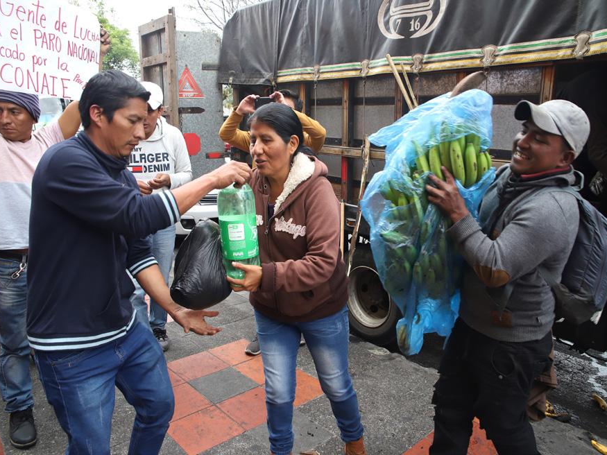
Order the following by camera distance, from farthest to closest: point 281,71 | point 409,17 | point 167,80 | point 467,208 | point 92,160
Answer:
point 167,80 → point 281,71 → point 409,17 → point 467,208 → point 92,160

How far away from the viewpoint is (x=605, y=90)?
10.2 feet

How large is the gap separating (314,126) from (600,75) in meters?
2.03

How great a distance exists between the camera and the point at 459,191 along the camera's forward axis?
2067 millimetres

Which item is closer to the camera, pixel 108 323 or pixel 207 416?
pixel 108 323

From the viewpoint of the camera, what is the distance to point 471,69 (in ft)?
11.7

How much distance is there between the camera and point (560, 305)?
81.2 inches

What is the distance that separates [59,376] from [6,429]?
5.47 feet

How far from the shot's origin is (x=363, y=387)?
3.60m

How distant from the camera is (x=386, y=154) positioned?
2.31m

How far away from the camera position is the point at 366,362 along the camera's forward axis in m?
4.00

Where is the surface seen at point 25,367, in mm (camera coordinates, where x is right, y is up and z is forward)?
(-1693, -851, 2954)

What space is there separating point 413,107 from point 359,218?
1.11 metres

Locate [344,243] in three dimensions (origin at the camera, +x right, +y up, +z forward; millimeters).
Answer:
(404, -154, 4771)

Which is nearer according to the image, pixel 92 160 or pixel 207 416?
pixel 92 160

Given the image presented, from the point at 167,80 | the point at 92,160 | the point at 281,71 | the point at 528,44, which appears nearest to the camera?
the point at 92,160

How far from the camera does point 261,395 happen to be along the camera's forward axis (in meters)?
3.46

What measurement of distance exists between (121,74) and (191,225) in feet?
18.9

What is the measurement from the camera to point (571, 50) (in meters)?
2.89

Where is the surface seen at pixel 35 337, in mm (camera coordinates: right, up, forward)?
(-1021, -419, 1850)

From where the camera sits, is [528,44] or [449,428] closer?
[449,428]

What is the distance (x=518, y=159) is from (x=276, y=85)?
12.5 feet

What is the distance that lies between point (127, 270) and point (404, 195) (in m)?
1.27
